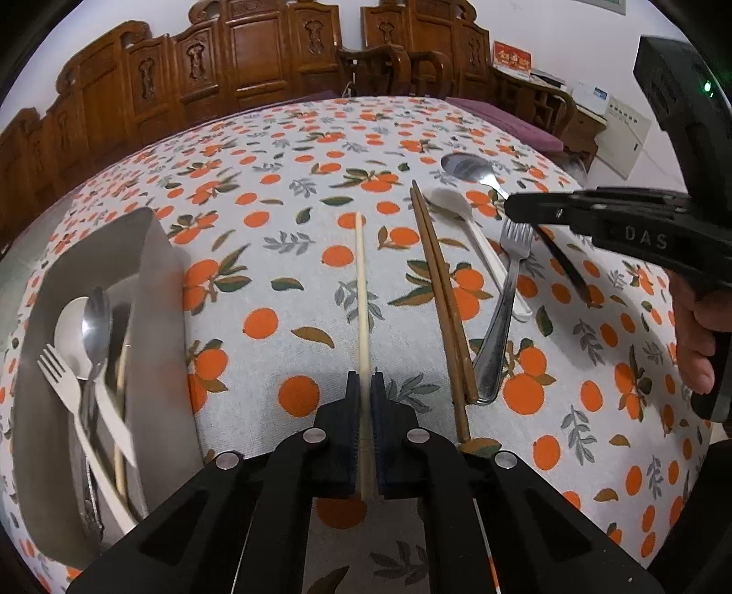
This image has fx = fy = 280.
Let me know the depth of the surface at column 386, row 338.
Somewhere near 15.0cm.
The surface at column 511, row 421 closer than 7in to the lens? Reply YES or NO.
YES
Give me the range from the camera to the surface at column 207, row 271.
Close to 17.5cm.
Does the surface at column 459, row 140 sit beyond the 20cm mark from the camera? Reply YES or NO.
YES
